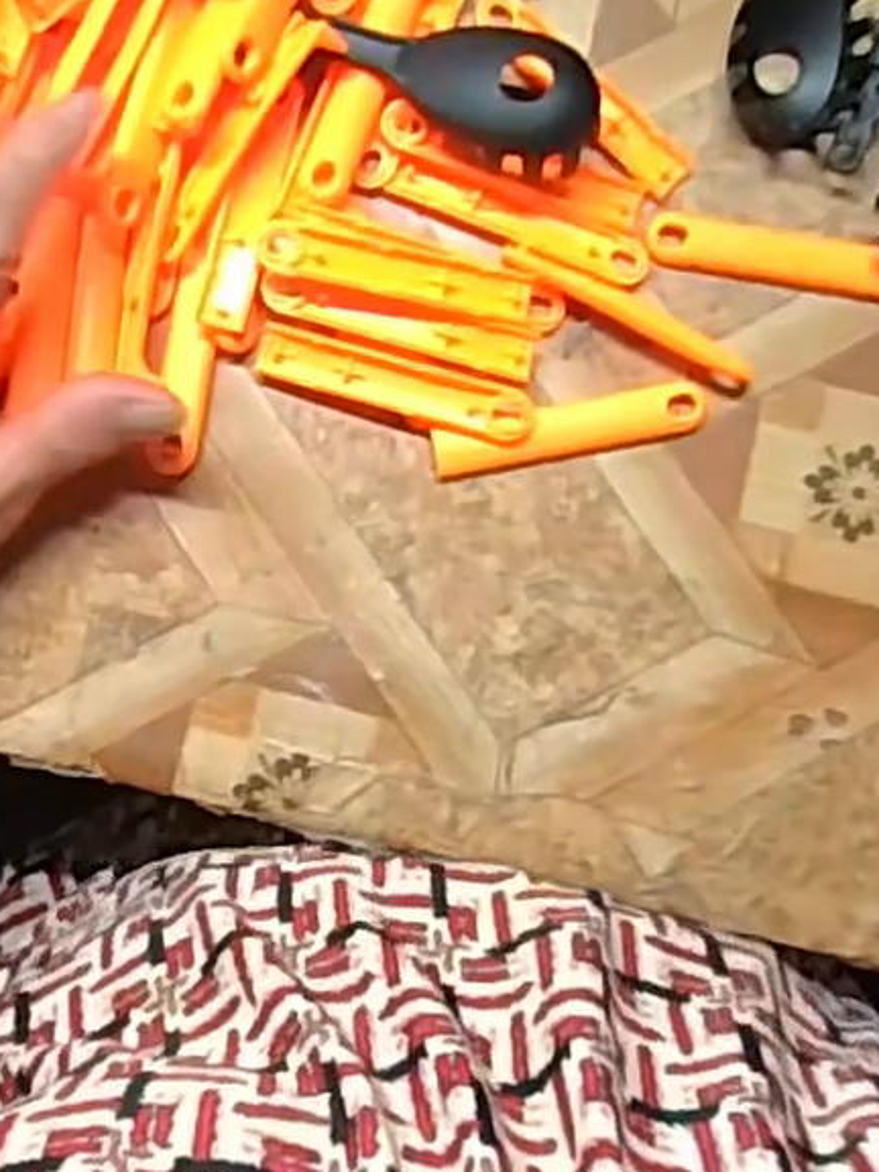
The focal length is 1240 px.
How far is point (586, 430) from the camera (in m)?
0.34
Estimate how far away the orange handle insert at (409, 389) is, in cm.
33.8
